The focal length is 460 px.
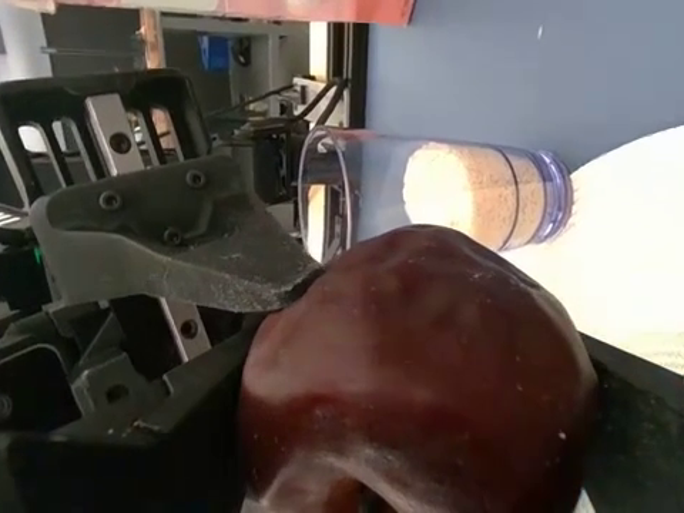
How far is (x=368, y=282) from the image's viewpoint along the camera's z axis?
7.4cm

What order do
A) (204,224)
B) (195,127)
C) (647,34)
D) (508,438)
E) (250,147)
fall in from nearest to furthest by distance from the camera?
(508,438)
(204,224)
(195,127)
(647,34)
(250,147)

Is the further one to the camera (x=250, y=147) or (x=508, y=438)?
(x=250, y=147)

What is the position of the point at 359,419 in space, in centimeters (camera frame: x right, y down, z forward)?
(0.3, 2.2, 6.3)

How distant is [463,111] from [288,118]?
240mm

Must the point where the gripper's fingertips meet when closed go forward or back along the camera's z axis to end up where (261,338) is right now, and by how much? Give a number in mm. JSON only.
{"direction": "back", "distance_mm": 28}

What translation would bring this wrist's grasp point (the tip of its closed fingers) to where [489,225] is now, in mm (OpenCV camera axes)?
(63, -35, 131)

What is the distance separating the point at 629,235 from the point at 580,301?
51 mm

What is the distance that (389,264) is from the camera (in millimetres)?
77

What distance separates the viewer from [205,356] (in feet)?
0.275

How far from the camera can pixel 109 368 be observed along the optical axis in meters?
0.146

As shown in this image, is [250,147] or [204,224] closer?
[204,224]

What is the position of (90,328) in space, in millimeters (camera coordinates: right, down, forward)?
(-81, 23, 150)

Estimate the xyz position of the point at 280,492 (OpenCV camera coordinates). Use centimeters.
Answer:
(-1.0, 3.7, 7.2)

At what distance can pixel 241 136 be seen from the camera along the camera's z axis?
0.477 metres

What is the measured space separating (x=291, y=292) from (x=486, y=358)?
0.036 m

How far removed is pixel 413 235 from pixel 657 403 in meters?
0.046

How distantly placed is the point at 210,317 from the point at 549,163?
0.689ft

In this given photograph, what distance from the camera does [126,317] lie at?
0.489 feet

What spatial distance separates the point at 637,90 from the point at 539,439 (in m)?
0.223

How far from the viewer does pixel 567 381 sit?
0.068m

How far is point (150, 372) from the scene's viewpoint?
153mm

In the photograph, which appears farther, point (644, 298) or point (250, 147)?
point (250, 147)

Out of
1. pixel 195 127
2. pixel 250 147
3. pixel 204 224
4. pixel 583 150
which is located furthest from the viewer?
pixel 250 147

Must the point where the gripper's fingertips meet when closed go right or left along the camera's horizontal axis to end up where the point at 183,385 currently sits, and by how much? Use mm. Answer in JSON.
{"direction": "left", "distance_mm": 39}

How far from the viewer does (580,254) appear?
0.262m

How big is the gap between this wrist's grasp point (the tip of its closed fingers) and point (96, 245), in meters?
0.078
